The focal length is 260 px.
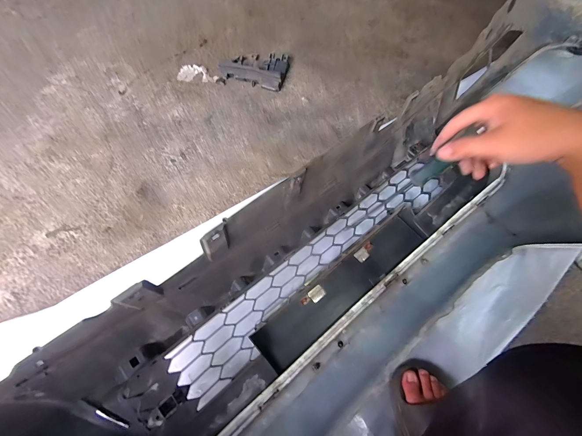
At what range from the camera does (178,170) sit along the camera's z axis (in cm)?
76.8

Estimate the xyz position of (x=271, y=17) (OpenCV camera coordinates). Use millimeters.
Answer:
(-80, -842, 1105)

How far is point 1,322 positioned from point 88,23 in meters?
1.125

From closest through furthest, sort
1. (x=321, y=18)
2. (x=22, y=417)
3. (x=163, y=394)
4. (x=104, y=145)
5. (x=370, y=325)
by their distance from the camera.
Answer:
1. (x=22, y=417)
2. (x=163, y=394)
3. (x=370, y=325)
4. (x=104, y=145)
5. (x=321, y=18)

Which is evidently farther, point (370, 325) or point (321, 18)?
point (321, 18)

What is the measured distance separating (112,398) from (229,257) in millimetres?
293

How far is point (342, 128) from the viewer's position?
32.98 inches

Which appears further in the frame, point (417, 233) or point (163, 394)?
point (417, 233)

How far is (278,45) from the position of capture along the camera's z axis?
1.014m

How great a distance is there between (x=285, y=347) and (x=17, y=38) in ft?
4.863

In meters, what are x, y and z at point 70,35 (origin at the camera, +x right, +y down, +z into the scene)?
(-0.849, -0.704, 1.012)

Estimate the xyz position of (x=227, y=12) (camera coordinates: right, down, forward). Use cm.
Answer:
(-26.7, -86.2, 110.2)

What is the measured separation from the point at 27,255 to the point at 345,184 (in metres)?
0.801

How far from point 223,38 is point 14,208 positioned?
0.893 metres

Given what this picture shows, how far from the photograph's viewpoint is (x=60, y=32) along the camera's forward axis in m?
1.020

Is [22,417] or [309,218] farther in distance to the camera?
[309,218]

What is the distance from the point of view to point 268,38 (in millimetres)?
1034

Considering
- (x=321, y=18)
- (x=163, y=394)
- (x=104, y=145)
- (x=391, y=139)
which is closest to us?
(x=163, y=394)

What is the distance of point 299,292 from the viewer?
600 mm

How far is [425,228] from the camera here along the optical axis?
656 mm

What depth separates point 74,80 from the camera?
911 mm

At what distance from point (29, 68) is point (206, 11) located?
27.06 inches

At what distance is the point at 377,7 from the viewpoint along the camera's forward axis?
1129 millimetres
